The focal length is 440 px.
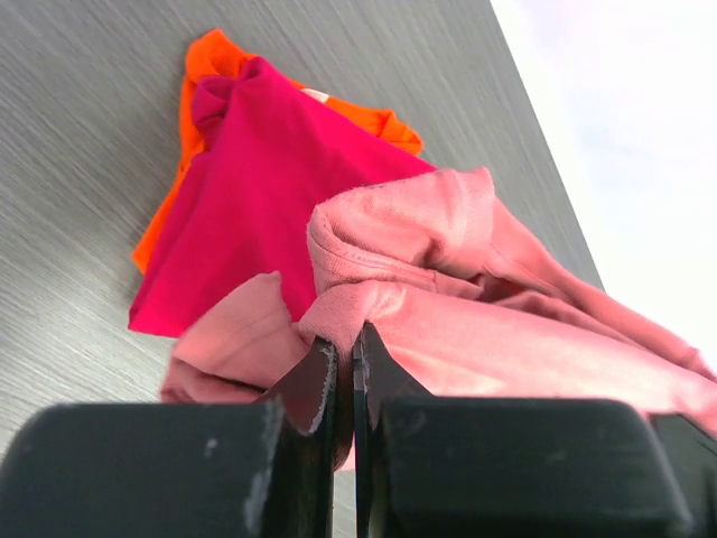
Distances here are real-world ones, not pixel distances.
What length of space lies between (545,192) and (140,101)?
51.2 cm

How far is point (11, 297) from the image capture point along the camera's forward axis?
0.276 metres

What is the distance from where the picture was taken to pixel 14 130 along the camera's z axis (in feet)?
0.868

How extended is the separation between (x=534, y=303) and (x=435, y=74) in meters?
0.339

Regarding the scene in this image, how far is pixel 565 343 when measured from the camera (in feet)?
0.592

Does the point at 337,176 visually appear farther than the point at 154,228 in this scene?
Yes

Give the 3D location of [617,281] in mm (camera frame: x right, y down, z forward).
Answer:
(439, 18, 742)

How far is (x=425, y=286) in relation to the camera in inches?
6.25

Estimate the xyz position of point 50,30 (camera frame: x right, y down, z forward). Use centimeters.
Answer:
(-19.0, -14.8, 26.8)

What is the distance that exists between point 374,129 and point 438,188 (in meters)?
0.278

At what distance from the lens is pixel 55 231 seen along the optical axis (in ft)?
0.934

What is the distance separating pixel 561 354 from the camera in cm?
17.9

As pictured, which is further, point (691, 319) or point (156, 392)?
point (691, 319)

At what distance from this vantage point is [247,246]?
31.0cm

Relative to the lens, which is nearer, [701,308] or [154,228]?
[154,228]

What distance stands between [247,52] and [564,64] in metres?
0.361

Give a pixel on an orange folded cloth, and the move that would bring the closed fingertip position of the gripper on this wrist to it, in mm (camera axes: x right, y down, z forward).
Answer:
(207, 56), offset (-105, -172, 163)

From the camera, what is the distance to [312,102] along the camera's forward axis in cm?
34.0
